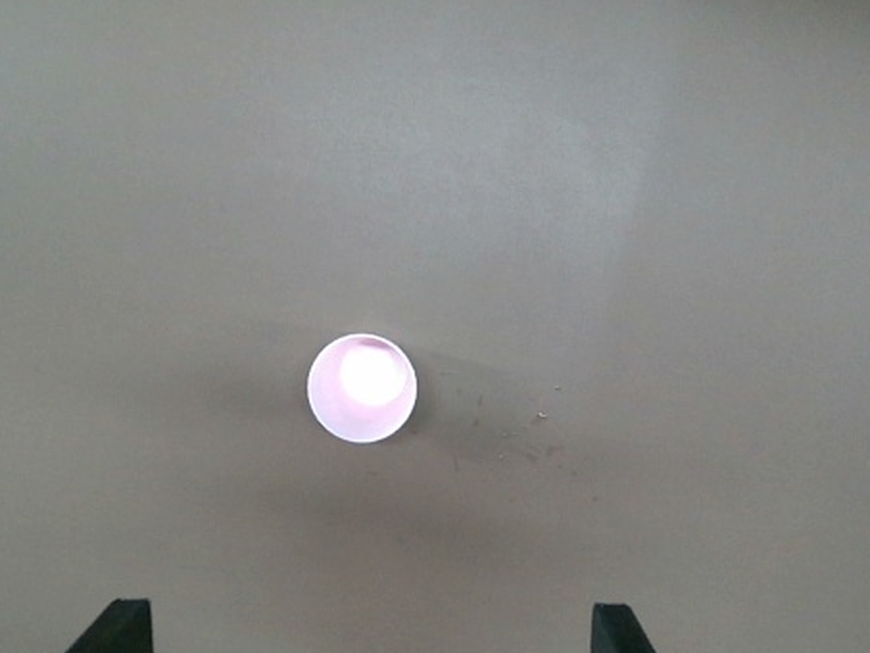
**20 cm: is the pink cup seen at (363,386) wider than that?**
No

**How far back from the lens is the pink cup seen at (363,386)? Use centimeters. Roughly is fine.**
60

